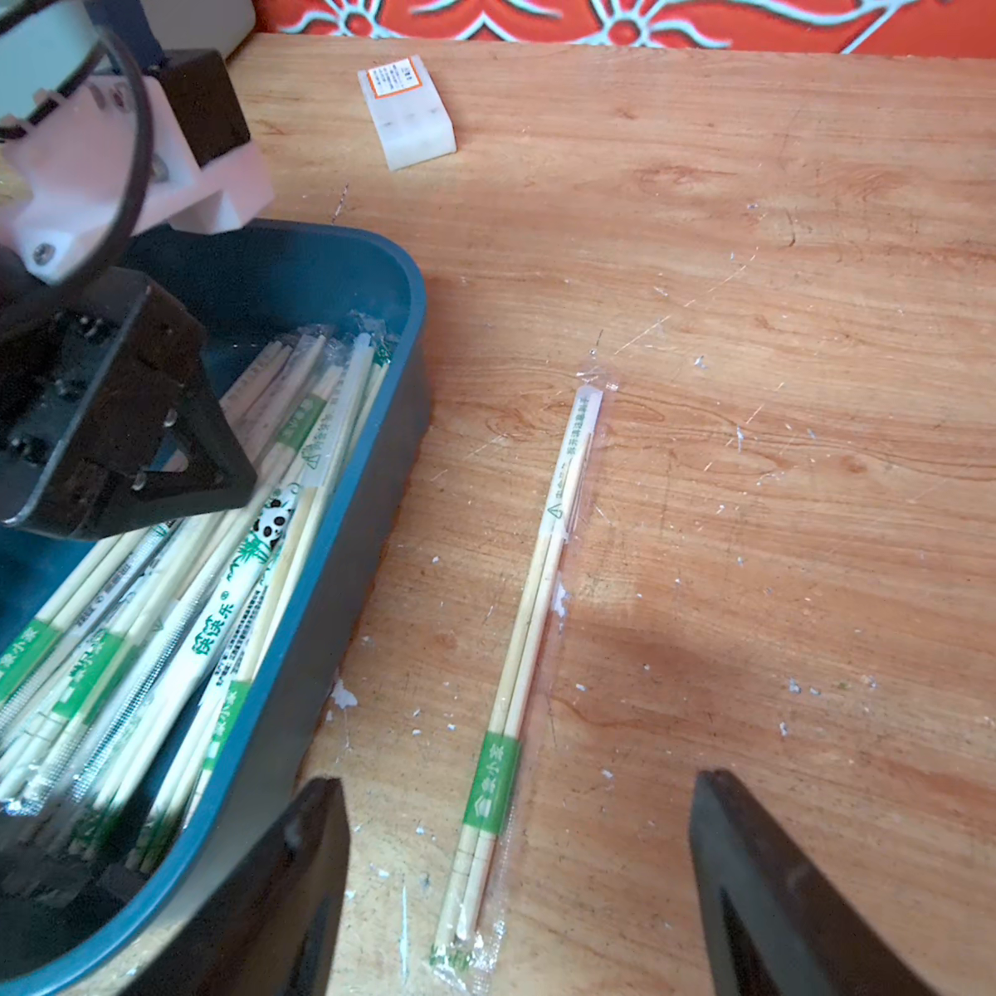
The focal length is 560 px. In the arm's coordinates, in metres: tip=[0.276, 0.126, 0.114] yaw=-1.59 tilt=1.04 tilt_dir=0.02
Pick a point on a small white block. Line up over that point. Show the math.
Small white block: pixel (411, 119)
Where the gripper would land: (546, 840)
Error right in the picture ≈ -0.081 m
Error up in the picture ≈ 0.384 m
Picture right, in the arm's axes = (cos(yaw), sin(yaw)) = (cos(-1.59), sin(-1.59)) = (-0.019, -1.000)
Picture up, in the arm's axes = (-sin(yaw), cos(yaw)) = (1.000, -0.019)
Move = error right × picture right + error up × picture up = -0.081 × (-0.019, -1.000) + 0.384 × (1.000, -0.019) = (0.386, 0.074) m
Goal = tip + move = (0.276, 0.126) + (0.386, 0.074) = (0.662, 0.200) m
Length of the move = √(0.386² + 0.074²) = 0.393 m
Already lined up (within 0.02 m)? 0.393 ≥ 0.02, so no
